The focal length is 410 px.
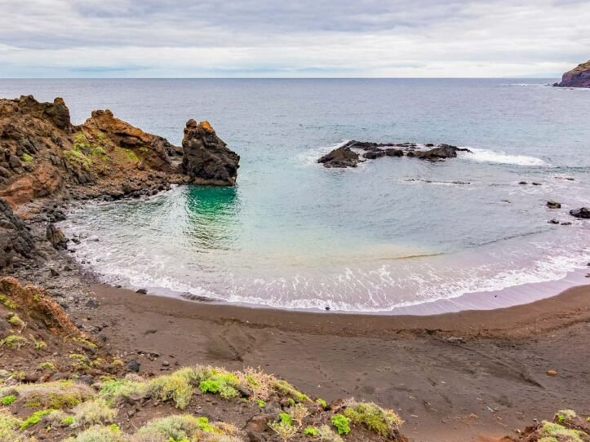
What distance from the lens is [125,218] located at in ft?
113

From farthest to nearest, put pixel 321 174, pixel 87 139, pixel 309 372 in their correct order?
pixel 321 174, pixel 87 139, pixel 309 372

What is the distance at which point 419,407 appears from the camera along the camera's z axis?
14.9 metres

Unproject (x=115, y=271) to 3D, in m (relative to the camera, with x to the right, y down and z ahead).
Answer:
(-11.14, 3.16, 24.53)

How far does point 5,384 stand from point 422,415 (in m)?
12.8

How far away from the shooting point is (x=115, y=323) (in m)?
18.6

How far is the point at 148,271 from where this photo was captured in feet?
81.6

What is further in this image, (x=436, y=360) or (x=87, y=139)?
(x=87, y=139)

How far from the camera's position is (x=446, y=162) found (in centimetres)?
6123

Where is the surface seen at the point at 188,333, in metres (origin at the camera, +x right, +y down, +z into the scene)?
(-4.99, 5.25, 18.66)

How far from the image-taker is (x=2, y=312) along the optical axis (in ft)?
43.2

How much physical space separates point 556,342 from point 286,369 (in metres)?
12.6

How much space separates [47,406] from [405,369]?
43.3 feet

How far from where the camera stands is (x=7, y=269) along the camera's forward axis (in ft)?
67.8

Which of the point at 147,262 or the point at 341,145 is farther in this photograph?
the point at 341,145

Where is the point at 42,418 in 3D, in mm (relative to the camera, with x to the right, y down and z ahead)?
(-5042, 3947, 7704)

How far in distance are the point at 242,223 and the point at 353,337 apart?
58.4 ft

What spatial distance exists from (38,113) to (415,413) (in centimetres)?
4604

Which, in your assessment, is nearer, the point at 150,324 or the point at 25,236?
the point at 150,324

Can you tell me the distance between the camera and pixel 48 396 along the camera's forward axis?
8684mm

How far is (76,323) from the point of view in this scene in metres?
17.5

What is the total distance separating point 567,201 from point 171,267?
1556 inches

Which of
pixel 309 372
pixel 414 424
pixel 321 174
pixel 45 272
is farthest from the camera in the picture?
pixel 321 174
